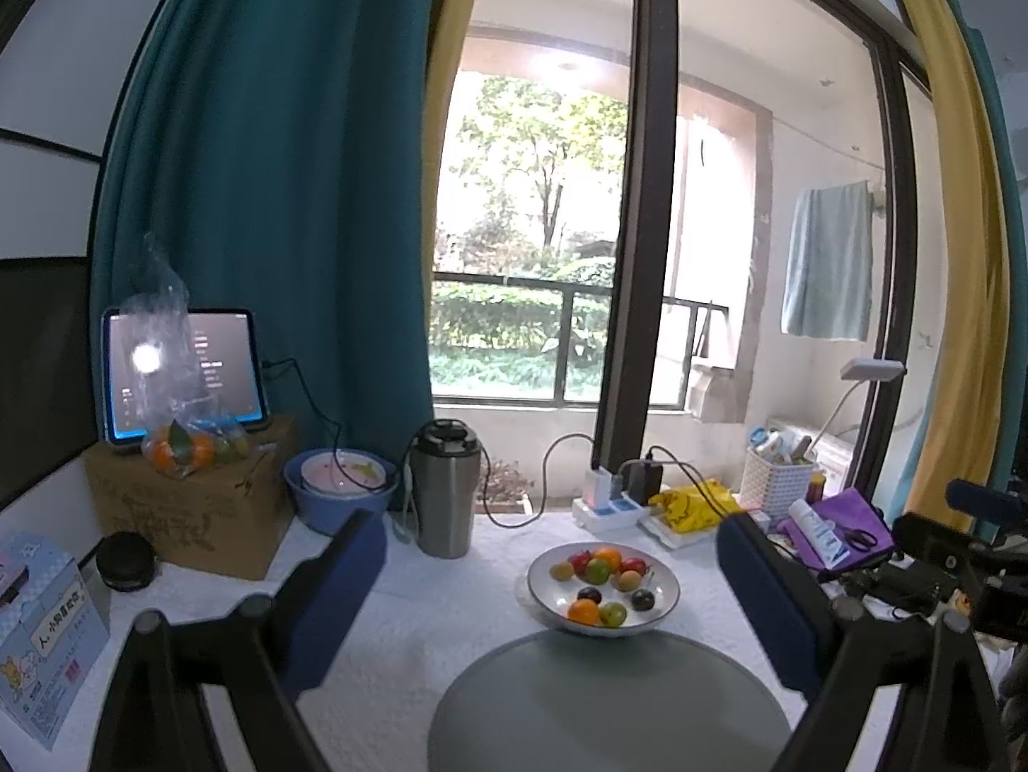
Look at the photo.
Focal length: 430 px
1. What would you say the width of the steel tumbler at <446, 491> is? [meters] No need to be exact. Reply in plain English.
The breadth of the steel tumbler at <446, 491> is about 0.08 m.
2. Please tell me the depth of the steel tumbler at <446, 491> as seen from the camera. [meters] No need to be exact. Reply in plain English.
The estimated depth of the steel tumbler at <446, 491> from the camera is 0.50 m.
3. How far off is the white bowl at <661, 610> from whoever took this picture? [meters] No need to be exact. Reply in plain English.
The camera sees the white bowl at <661, 610> at a depth of 0.43 m.
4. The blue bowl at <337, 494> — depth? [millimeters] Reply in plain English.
The camera sees the blue bowl at <337, 494> at a depth of 480 mm.
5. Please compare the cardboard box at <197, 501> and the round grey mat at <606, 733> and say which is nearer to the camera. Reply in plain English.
Between the cardboard box at <197, 501> and the round grey mat at <606, 733>, the one closer to the camera is the round grey mat.
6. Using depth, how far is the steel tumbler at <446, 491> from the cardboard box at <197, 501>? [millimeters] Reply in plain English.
The actual distance between the steel tumbler at <446, 491> and the cardboard box at <197, 501> is close to 298 mm.
